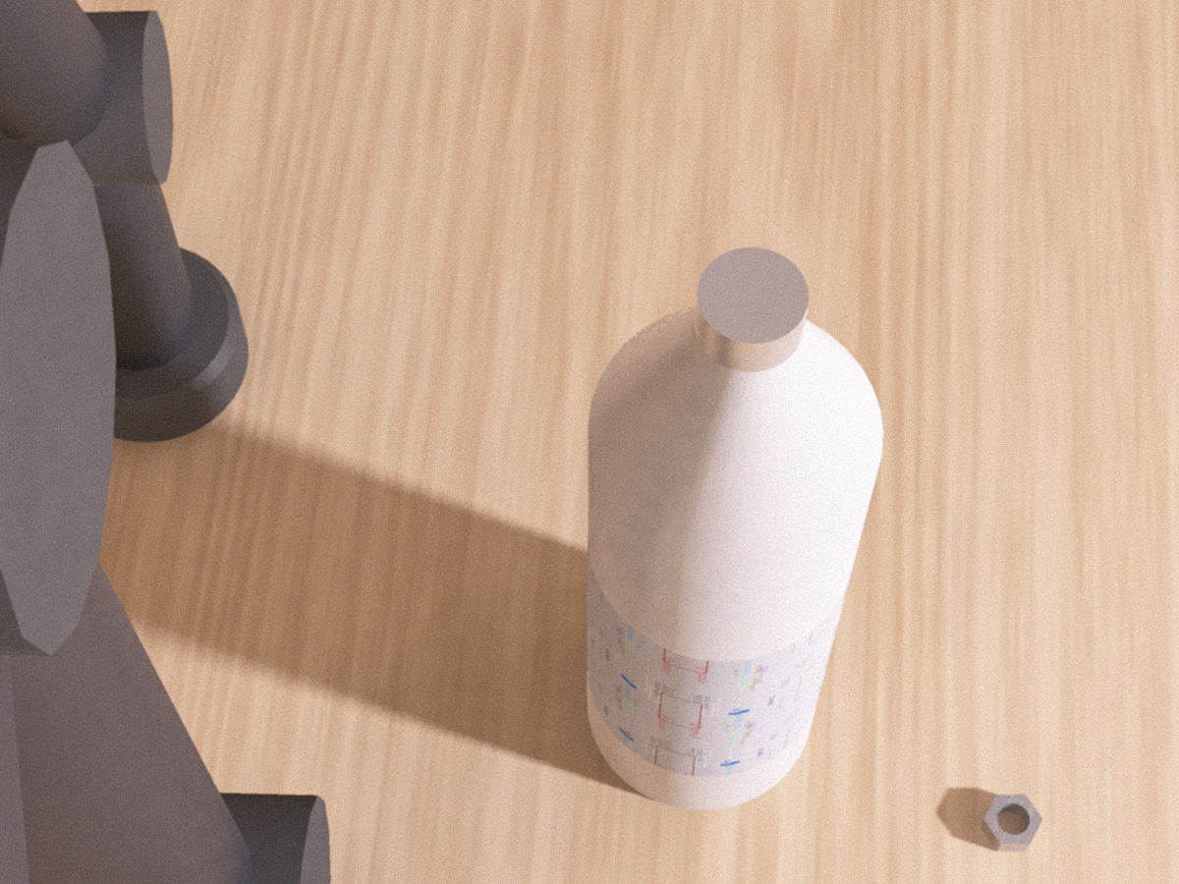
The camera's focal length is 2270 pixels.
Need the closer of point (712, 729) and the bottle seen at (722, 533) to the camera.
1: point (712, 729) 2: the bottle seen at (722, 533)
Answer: 2: the bottle seen at (722, 533)
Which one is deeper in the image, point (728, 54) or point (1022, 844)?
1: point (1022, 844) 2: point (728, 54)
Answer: 2: point (728, 54)
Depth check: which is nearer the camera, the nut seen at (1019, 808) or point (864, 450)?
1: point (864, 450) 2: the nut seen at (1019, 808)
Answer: 1: point (864, 450)
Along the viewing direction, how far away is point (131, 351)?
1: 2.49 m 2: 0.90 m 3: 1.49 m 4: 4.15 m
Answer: 2: 0.90 m
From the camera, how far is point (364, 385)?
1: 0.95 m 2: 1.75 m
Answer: 1: 0.95 m
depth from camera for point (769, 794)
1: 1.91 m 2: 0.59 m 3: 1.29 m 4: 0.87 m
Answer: 4: 0.87 m
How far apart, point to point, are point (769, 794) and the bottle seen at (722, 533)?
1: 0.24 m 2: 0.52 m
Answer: 1: 0.24 m
